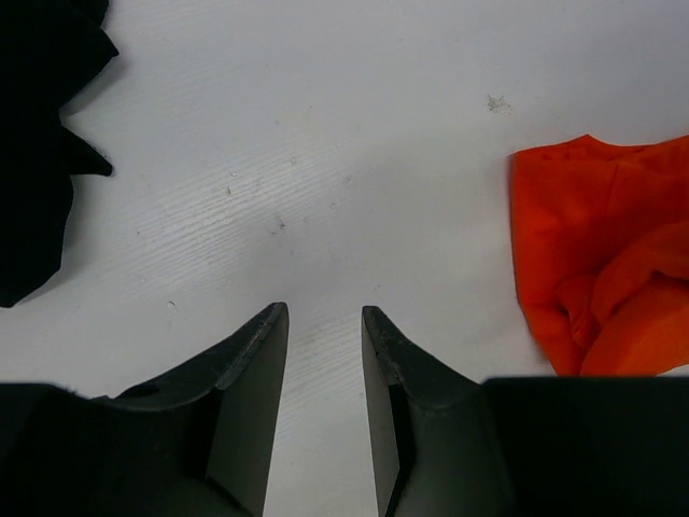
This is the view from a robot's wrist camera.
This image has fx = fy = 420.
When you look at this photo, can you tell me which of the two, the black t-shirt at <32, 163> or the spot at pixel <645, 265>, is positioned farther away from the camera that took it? The spot at pixel <645, 265>
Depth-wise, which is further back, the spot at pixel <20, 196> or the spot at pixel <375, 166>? The spot at pixel <375, 166>
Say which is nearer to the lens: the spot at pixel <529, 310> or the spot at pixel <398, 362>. The spot at pixel <398, 362>
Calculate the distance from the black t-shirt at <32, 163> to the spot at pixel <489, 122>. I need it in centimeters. 31.3 cm
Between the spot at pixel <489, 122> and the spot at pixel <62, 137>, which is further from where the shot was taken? The spot at pixel <489, 122>
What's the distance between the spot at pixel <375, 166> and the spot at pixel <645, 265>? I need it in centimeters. 20.6 cm
